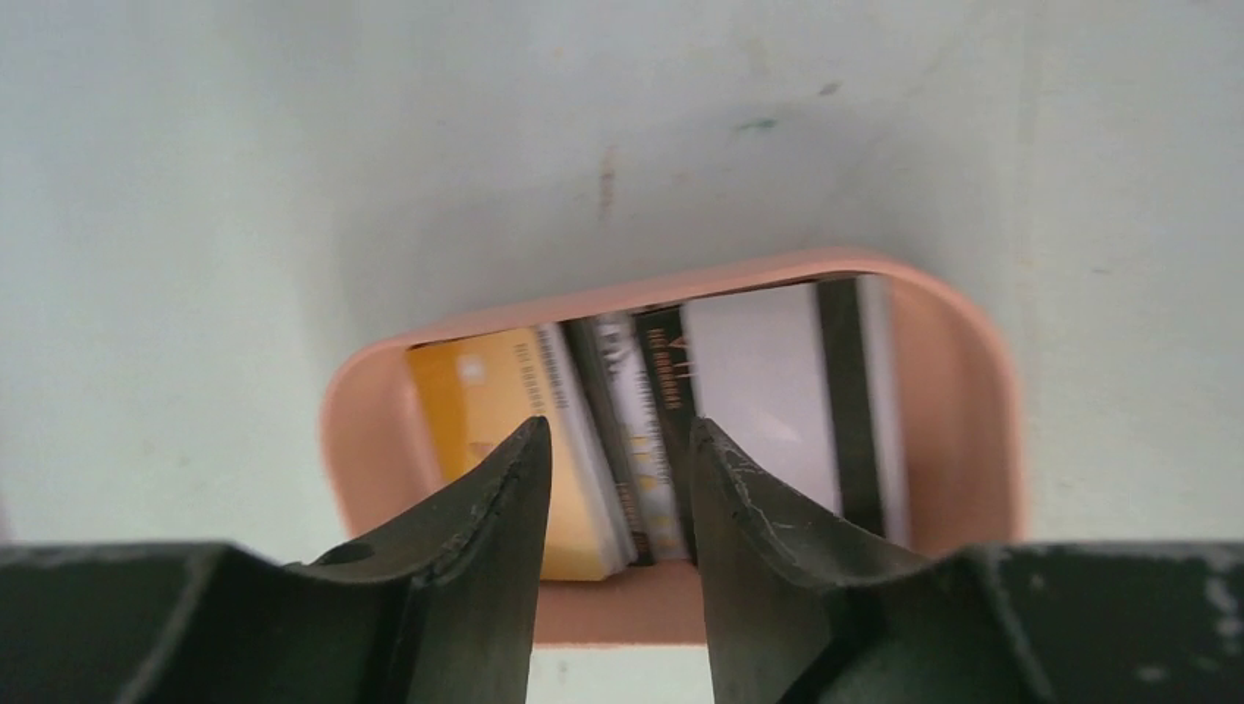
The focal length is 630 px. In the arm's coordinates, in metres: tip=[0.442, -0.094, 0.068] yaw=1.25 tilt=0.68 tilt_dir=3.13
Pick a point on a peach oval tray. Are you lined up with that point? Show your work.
Peach oval tray: pixel (641, 607)
Going straight down, the gripper lands at: (653, 381)
Gap right in the image ≈ 0.000 m
Gap up in the image ≈ -0.069 m
Image right, in the arm's axes = (cos(yaw), sin(yaw)) = (cos(1.25), sin(1.25)) = (0.315, 0.949)
Image up, in the arm's axes = (-sin(yaw), cos(yaw)) = (-0.949, 0.315)
Move = gap right × image right + gap up × image up = 0.000 × (0.315, 0.949) + (-0.069) × (-0.949, 0.315) = (0.065, -0.022) m
Goal = tip + move = (0.442, -0.094) + (0.065, -0.022) = (0.507, -0.116) m
Length of the move = √(0.065² + (-0.022)²) = 0.069 m
Lined up (within 0.02 m)? 0.069 ≥ 0.02, so no
